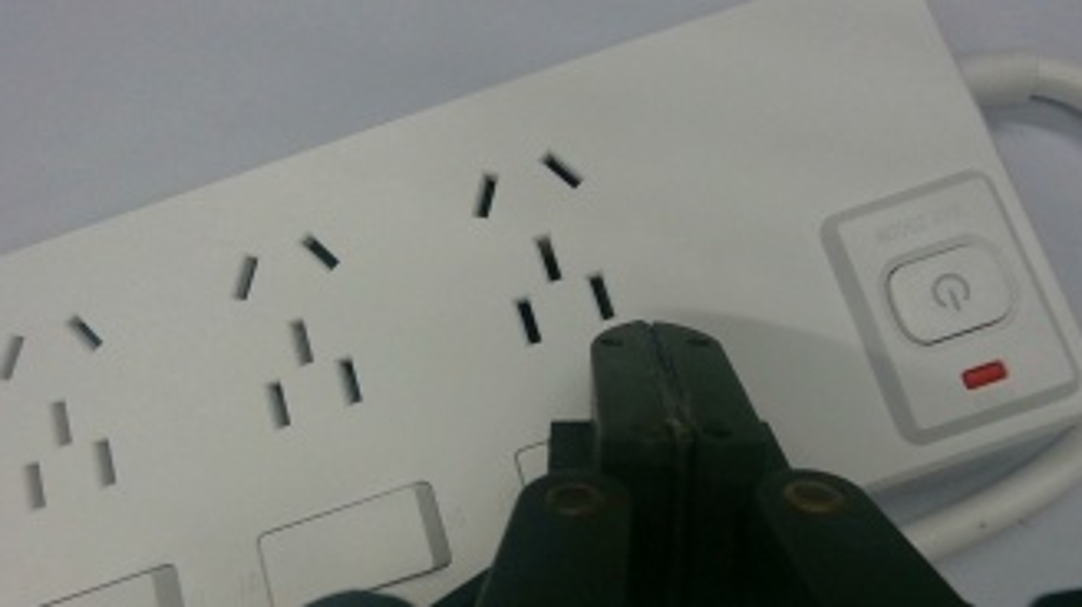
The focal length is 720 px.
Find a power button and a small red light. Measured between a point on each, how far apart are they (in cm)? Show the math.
Power button: pixel (948, 288), depth ≈ 11.1 cm
Small red light: pixel (981, 374), depth ≈ 10.9 cm
Gap in the image plane ≈ 1.4 cm
Depth gap = 11.1 − 10.9 = 0.2 cm
Total distance = √(gap in the image plane² + depth gap²) = √(1.4² + 0.2²) = 1.4 cm
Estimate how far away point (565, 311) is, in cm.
11.8
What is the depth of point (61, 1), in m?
0.167
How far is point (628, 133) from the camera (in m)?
0.123
